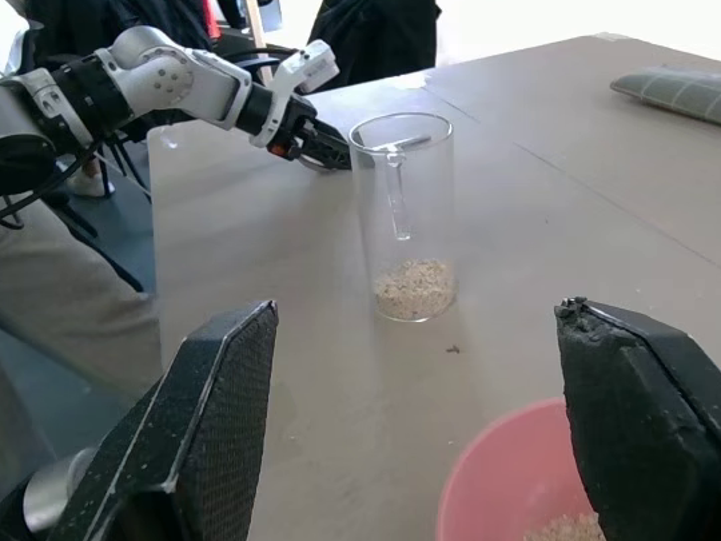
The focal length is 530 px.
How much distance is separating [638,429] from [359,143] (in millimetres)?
295

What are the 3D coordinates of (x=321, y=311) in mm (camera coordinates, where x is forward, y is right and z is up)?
(393, -29, -31)

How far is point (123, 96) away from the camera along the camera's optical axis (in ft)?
1.451

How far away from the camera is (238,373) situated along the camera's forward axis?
76 millimetres

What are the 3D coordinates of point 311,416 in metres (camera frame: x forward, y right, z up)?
(0.314, -0.029, -0.087)

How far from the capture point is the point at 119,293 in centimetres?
85.5

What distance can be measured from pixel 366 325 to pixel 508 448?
0.161 meters

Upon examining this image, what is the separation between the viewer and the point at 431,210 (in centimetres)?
34.0

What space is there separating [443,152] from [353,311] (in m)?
0.133

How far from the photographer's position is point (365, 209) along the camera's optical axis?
13.70 inches

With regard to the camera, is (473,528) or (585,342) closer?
(585,342)

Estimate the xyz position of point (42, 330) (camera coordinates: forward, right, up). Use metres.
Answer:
(0.813, -0.492, -0.093)

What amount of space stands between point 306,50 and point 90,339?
1.939 feet

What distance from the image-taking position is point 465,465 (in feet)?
0.705

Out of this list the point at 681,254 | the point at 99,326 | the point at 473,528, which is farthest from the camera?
the point at 99,326

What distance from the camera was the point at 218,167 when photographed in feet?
2.056

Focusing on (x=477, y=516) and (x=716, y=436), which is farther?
(x=477, y=516)

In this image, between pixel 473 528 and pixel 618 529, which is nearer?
pixel 618 529

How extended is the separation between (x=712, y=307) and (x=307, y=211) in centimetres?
33.9

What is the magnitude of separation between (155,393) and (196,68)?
46.5 cm

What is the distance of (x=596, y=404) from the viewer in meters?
0.079

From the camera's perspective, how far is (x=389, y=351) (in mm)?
351

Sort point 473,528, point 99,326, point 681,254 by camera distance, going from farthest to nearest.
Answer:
point 99,326, point 681,254, point 473,528
